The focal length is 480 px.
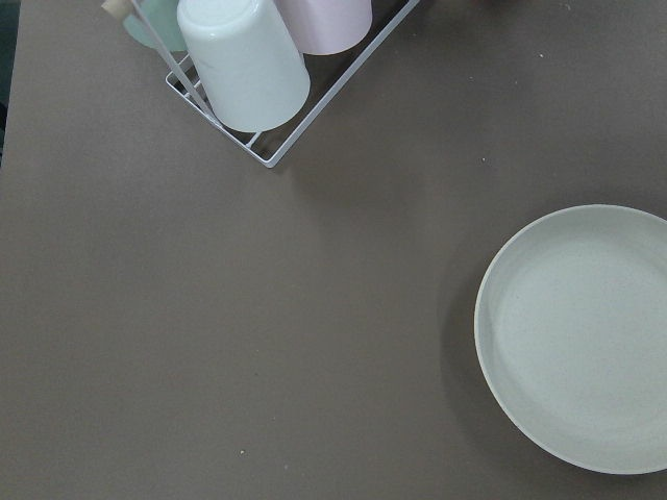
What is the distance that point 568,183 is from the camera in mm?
414

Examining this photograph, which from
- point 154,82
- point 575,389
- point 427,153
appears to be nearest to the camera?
point 575,389

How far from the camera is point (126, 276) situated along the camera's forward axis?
437 millimetres

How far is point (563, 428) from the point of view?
37.0 centimetres

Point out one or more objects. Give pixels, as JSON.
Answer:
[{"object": "wire cup rack", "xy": [271, 163]}]

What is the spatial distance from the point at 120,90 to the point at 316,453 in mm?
385

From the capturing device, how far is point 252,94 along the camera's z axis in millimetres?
323

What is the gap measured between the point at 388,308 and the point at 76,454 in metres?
0.29

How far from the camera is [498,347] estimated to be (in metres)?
0.39

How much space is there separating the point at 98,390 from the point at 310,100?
319mm

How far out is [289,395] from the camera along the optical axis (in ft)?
1.32

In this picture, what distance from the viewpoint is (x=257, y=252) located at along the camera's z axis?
42.8 centimetres

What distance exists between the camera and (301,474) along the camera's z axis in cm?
39.0

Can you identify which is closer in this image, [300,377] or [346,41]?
[346,41]

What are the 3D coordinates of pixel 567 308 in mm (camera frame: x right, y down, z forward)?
(189, 45, 393)

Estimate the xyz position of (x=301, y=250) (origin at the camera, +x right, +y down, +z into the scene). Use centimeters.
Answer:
(-2.8, -0.2, 42.5)

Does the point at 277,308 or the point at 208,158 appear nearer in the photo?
the point at 277,308

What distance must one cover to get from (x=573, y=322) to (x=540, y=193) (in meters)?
0.11
